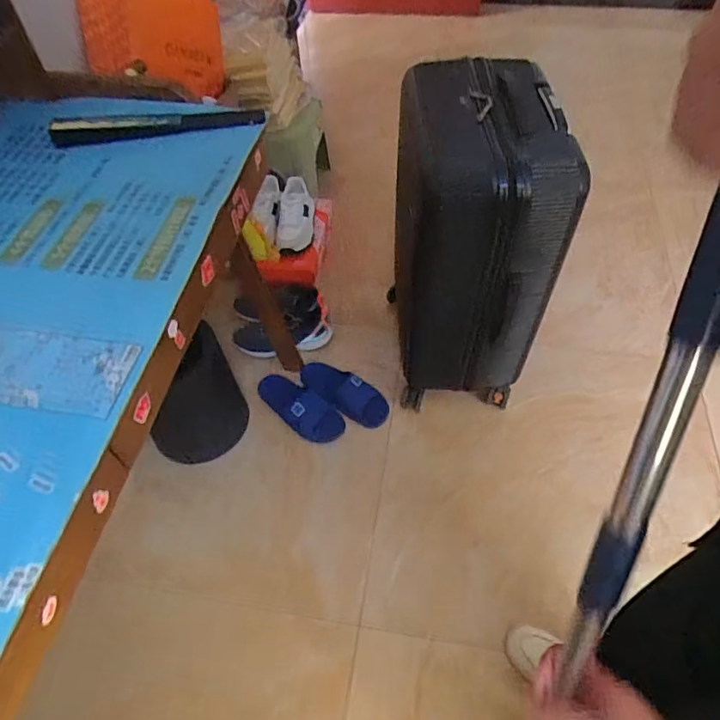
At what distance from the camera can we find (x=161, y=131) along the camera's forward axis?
0.80 m

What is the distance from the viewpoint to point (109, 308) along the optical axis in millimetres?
622

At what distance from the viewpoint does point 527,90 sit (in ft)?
3.35

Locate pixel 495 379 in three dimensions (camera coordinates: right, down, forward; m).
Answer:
(0.339, 0.048, 1.336)

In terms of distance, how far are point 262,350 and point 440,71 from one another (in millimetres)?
828

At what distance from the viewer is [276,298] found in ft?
4.97

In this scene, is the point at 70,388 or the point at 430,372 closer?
the point at 70,388

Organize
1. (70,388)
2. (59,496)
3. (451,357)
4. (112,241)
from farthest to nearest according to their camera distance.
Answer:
1. (451,357)
2. (112,241)
3. (70,388)
4. (59,496)

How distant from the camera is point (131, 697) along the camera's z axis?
3.482ft

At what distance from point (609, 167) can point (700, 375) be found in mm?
1908

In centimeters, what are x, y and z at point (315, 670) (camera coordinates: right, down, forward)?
(-8.3, 58.6, 100.7)

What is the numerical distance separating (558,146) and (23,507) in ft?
3.06

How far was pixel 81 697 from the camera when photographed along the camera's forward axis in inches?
40.56

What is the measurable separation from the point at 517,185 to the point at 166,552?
104.1 cm

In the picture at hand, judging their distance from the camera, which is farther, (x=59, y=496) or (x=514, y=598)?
(x=514, y=598)

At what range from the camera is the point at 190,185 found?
74.2cm

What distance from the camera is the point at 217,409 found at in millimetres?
1348

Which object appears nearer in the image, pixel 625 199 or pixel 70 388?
pixel 70 388

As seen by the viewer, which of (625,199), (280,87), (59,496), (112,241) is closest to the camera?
(59,496)

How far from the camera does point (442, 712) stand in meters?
1.03

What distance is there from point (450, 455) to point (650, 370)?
0.65 metres

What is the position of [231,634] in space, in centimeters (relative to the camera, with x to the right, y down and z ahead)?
(-27.3, 58.4, 113.6)

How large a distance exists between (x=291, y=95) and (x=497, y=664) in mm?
1533
